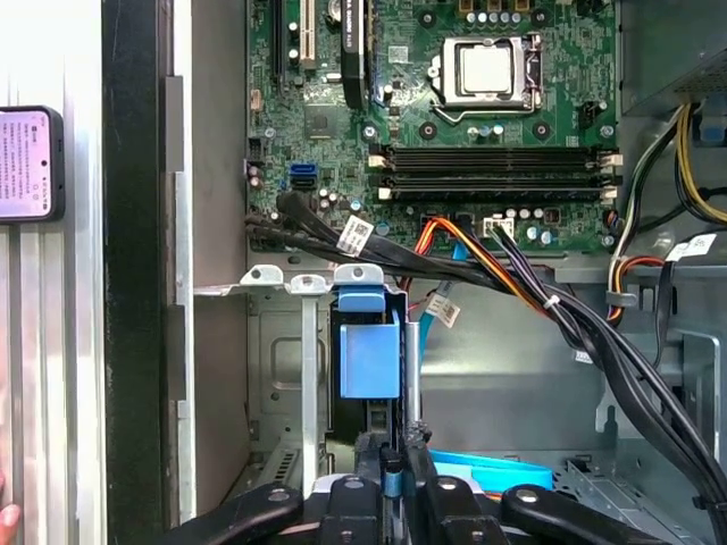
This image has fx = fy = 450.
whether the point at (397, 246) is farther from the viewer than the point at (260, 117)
No.
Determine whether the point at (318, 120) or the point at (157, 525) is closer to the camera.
The point at (157, 525).
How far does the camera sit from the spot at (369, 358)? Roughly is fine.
160 millimeters.
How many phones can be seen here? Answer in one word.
One
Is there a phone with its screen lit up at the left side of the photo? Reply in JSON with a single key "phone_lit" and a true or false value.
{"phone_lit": true}
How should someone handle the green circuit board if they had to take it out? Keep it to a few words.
Hold by edges, avoid static
